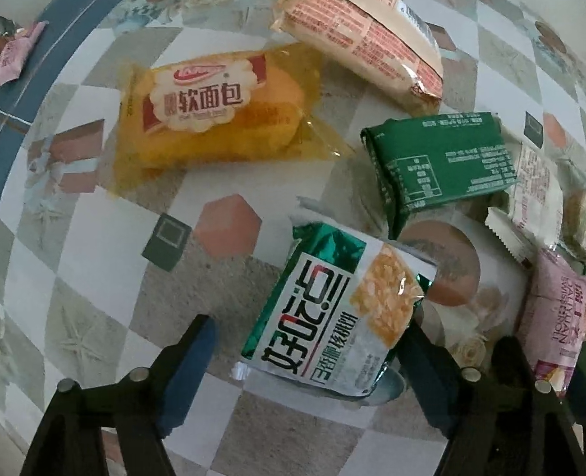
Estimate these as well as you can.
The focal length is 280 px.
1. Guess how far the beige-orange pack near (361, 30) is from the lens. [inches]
roughly 3.5 in
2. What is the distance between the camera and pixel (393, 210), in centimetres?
roughly 10.9 cm
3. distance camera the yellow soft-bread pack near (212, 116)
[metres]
roughly 0.094 m
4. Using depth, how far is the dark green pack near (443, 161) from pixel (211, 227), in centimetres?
roughly 11.1 cm
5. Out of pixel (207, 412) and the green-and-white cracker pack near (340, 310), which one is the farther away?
pixel (207, 412)
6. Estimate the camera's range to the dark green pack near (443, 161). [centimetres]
roughly 10.5 cm
